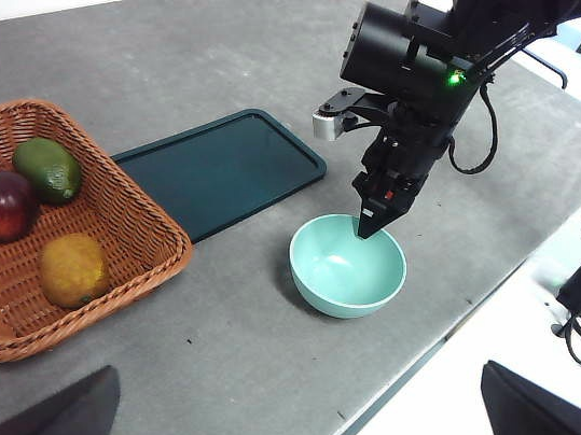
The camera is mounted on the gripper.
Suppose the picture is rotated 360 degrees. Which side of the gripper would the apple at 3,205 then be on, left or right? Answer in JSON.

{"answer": "left"}

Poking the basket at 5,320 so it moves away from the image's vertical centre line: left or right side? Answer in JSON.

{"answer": "right"}

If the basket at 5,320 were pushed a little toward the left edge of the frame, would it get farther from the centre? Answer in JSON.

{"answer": "yes"}

